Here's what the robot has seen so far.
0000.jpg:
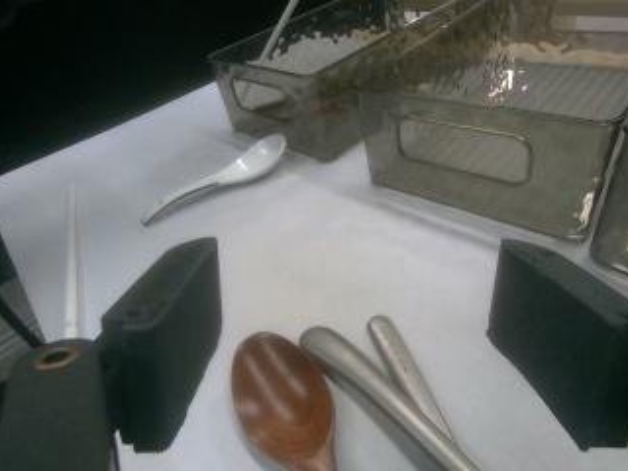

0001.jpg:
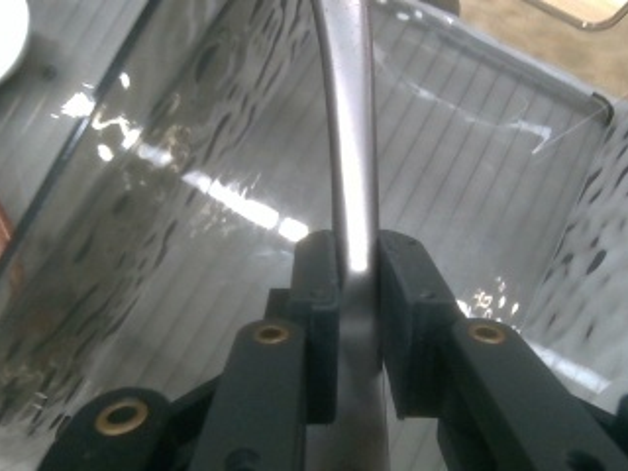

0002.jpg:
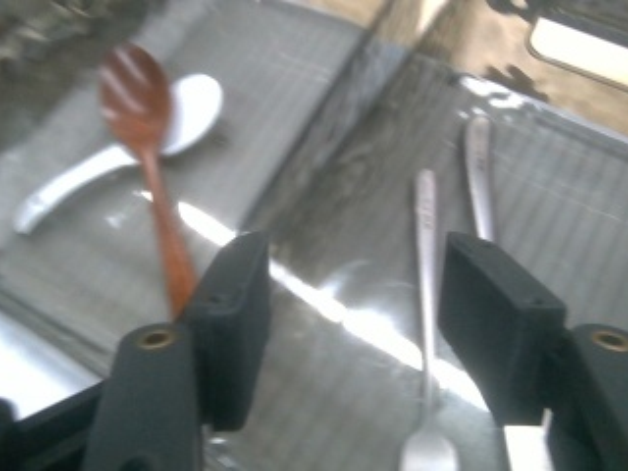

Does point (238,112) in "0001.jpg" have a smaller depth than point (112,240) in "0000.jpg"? Yes.
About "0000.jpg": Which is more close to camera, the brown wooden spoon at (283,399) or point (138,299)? point (138,299)
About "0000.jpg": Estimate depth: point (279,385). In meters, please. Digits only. 0.186
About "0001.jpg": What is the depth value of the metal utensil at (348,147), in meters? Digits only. 0.085
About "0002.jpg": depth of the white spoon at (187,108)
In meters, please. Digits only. 0.242
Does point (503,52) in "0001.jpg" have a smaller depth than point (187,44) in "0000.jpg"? Yes.
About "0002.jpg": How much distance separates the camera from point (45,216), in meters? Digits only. 0.242
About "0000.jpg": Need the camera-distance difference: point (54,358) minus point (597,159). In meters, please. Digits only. -0.140
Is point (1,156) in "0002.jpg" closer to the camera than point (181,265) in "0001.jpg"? No.
